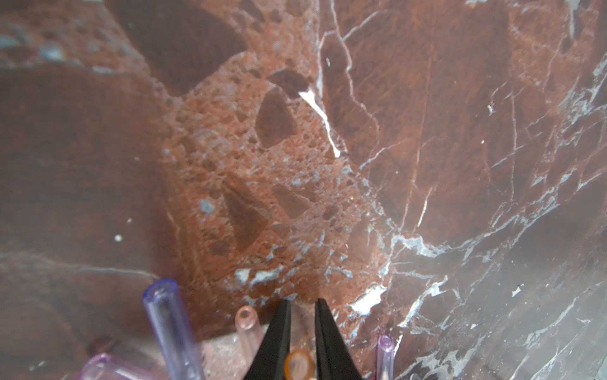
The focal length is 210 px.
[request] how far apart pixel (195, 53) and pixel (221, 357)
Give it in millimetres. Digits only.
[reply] 108
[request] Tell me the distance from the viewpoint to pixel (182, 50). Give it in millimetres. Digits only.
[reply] 60
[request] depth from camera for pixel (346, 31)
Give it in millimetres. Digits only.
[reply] 74
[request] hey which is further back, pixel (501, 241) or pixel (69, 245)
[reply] pixel (501, 241)
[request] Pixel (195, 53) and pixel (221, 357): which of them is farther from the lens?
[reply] pixel (221, 357)
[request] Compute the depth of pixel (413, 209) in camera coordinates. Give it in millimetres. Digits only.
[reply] 109
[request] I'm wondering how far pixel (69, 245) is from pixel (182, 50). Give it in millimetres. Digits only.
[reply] 63
